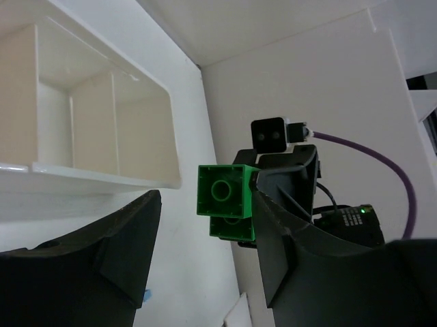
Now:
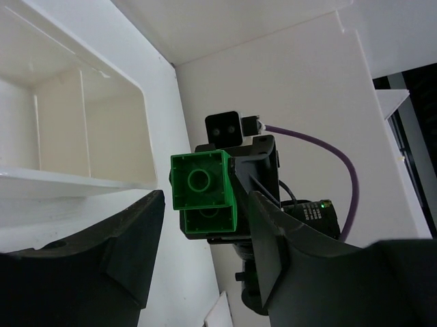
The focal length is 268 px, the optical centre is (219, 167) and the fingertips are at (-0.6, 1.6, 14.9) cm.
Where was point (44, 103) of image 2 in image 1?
[78, 104]
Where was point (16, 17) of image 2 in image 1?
[57, 26]
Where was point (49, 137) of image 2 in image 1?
[82, 137]
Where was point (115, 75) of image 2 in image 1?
[144, 78]
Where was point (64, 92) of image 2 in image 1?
[97, 94]
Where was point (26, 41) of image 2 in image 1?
[65, 48]
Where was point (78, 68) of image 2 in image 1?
[110, 72]
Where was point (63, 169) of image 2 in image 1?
[94, 167]
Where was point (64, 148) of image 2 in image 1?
[95, 148]
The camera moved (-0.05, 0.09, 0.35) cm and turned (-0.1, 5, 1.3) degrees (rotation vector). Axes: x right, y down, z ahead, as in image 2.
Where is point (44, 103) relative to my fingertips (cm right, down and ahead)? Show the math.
In image 1: (78, 104)
Lens distortion: small
Without the rotation = (78, 104) rotated by (0.1, -5, -1.3) degrees = (45, 104)
Shift in x = 45 − 44 = 1 px, too small to triangulate
Estimated depth ≈ 28.6 cm
Right of the camera ≈ -19.0 cm
Down from the camera ≈ -7.0 cm
Offset = (right, down, depth) − fingertips = (-19.0, -7.0, 28.6) − (-0.6, 1.6, 14.9) = (-18.4, -8.6, 13.7) cm
Would closing now pinch that exact spot? no
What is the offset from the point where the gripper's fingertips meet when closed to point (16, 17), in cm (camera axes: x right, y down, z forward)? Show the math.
In image 1: (57, 26)
Lens distortion: small
Without the rotation = (57, 26) rotated by (0.1, -5, -1.3) degrees = (20, 21)
Shift in x = 20 − 16 = 4 px, too small to triangulate
Estimated depth ≈ 20.7 cm
Right of the camera ≈ -15.9 cm
Down from the camera ≈ -11.7 cm
Offset = (right, down, depth) − fingertips = (-15.9, -11.7, 20.7) − (-0.6, 1.6, 14.9) = (-15.3, -13.3, 5.8) cm
Would closing now pinch that exact spot? no
